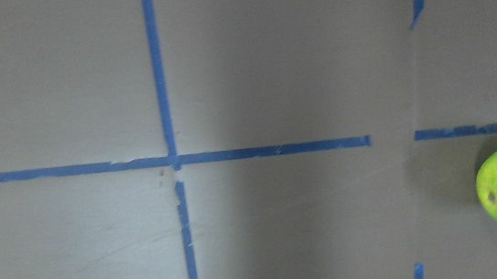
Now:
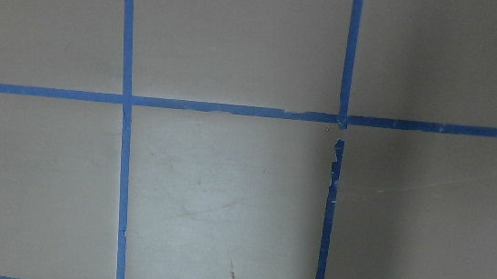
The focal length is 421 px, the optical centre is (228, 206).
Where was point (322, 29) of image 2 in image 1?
[125, 70]
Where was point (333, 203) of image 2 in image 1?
[191, 246]
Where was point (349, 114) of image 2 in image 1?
[179, 154]
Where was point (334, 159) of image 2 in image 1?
[178, 202]
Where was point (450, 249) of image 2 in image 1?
[321, 268]
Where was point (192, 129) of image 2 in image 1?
[20, 200]
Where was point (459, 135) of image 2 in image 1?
[299, 153]
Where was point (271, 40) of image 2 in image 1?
[74, 92]
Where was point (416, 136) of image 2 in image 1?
[255, 162]
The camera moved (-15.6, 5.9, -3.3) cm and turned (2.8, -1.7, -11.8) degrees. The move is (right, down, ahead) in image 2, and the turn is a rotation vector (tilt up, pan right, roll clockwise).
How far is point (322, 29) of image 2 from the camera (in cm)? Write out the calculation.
Same point in image 1: (125, 70)
Lens distortion: small
With the camera's turn undone = (125, 70) rotated by (-2.8, 1.7, 11.8) degrees = (167, 77)
Shift in x = 167 − 322 = -155 px
Pixels from centre = 167 − 228 = -61 px
Depth = (focal length × move right − pixels from centre × move ahead) / shift = (421 × (-15.6) − (-61) × (-3.3)) / (-155) = (-6567.6 − 201.3) / (-155) = -6768.9 / (-155) = 43.7 cm
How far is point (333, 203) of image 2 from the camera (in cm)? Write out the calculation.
Same point in image 1: (191, 246)
Lens distortion: small
With the camera's turn undone = (191, 246) rotated by (-2.8, 1.7, 11.8) degrees = (194, 259)
Shift in x = 194 − 333 = -139 px
Pixels from centre = 194 − 228 = -34 px
Depth = (focal length × move right − pixels from centre × move ahead) / shift = (421 × (-15.6) − (-34) × (-3.3)) / (-139) = (-6567.6 − 112.2) / (-139) = -6679.8 / (-139) = 48.1 cm
